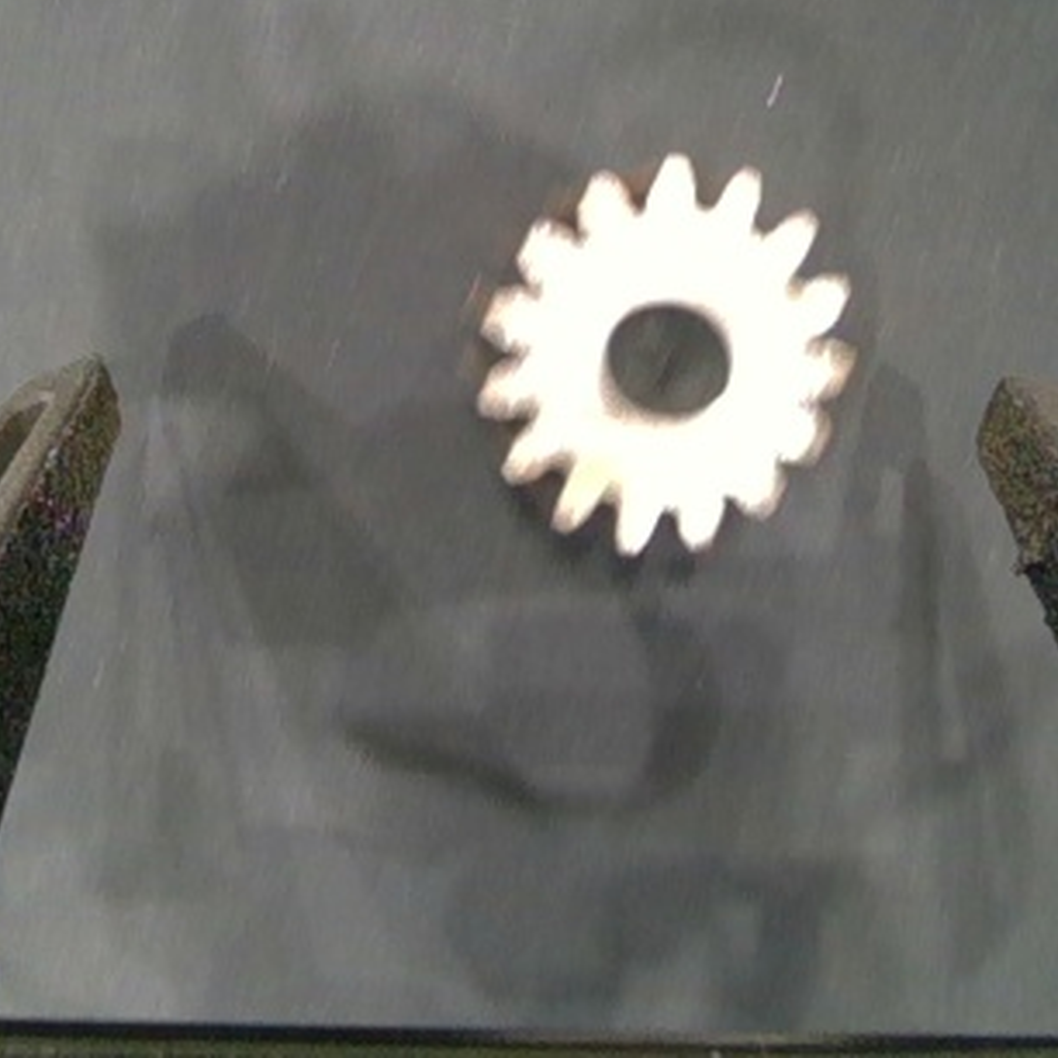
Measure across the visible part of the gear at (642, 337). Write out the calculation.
True size ≈ 4.0 cm
Opposite edges: (527, 242), (794, 462)
Size in the image = √((794 − 527)² + (462 − 242)²) = 346 px
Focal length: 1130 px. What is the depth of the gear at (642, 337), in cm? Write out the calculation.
Depth = focal length × true size ÷ size in the image = 1130 × 4.0 ÷ 346 = 13.1 cm
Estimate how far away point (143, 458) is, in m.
0.146
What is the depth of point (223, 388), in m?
0.146
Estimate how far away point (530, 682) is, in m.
0.158
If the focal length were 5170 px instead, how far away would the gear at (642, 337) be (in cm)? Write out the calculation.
Depth = focal length × true size ÷ size in the image = 5170 × 4.0 ÷ 346 = 59.8 cm
